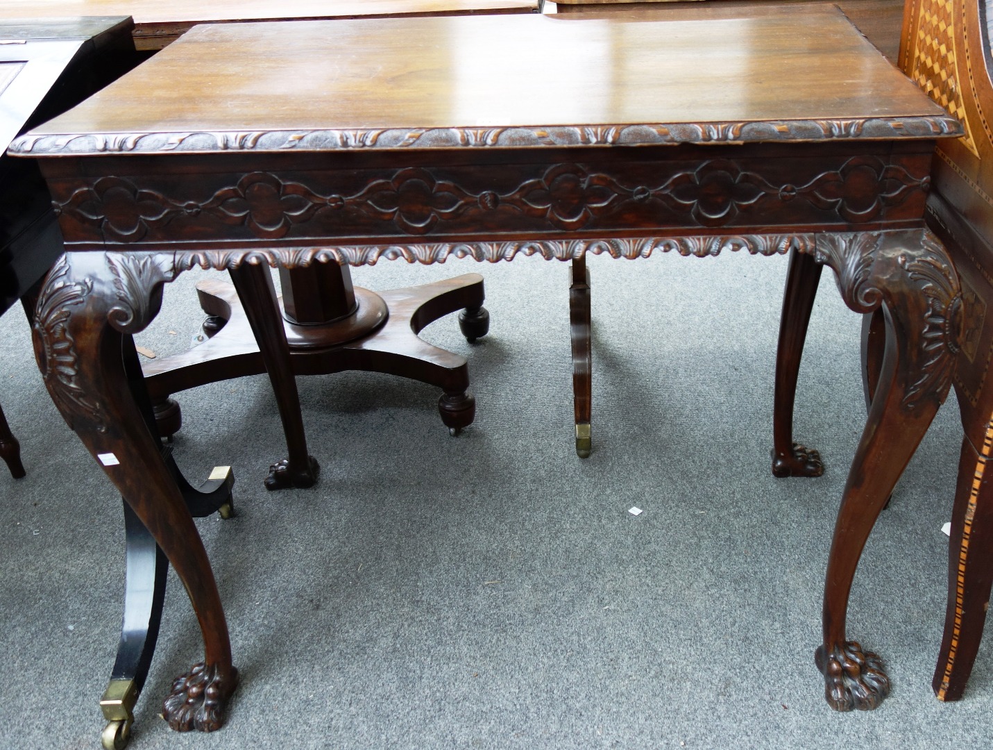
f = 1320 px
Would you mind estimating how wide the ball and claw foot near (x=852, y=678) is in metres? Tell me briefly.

Maybe 0.10 m.

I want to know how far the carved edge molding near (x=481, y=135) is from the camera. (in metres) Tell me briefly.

1.24 m, roughly.

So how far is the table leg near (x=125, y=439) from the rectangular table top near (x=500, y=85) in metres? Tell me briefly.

Estimated: 0.54 m.

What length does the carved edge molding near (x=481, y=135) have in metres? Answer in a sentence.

It comes to about 0.89 m.

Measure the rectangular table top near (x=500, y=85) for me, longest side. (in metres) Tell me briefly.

Somewhere around 0.95 m.

